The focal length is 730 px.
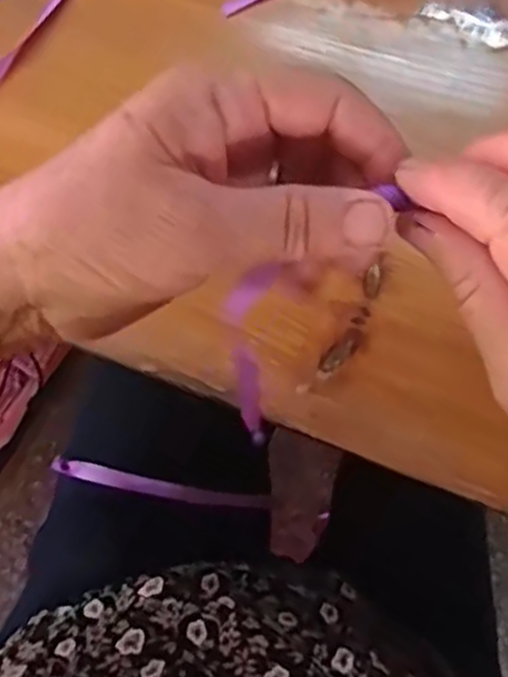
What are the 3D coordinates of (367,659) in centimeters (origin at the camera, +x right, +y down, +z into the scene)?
(6.2, 17.1, 40.7)

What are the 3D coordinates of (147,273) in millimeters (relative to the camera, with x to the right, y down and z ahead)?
(-28, -18, 194)

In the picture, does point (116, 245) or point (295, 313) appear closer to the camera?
point (116, 245)

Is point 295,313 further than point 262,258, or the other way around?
point 295,313

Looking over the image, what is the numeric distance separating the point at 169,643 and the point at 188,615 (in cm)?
1.6

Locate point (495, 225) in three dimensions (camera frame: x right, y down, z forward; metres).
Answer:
(0.060, -0.028, 0.174)

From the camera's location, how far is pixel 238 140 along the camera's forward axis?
8.17 inches

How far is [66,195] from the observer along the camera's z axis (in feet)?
0.631

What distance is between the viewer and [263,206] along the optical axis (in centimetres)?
19.7

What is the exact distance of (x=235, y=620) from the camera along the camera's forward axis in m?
0.390

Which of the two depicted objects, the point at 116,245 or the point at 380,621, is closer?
the point at 116,245

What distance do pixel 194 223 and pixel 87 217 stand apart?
2.7 centimetres

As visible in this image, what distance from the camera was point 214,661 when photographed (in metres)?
0.369

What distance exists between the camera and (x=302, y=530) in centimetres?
61.7

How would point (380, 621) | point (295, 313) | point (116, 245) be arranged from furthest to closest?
point (380, 621) → point (295, 313) → point (116, 245)

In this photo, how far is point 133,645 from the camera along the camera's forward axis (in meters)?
0.378

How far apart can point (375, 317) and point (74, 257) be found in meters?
0.207

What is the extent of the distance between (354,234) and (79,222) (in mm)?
74

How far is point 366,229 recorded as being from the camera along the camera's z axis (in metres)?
0.200

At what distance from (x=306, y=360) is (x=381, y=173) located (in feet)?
0.539

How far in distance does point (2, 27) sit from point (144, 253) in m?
0.350

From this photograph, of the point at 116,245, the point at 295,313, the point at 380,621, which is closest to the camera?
the point at 116,245

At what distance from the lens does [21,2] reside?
46.4cm
